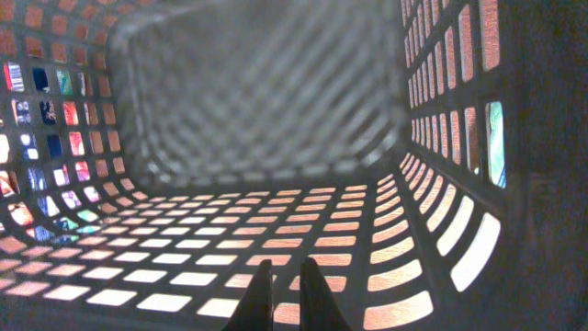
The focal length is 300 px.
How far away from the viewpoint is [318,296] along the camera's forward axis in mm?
68

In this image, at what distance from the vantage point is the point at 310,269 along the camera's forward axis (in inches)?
3.23

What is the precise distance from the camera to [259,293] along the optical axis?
2.77 inches
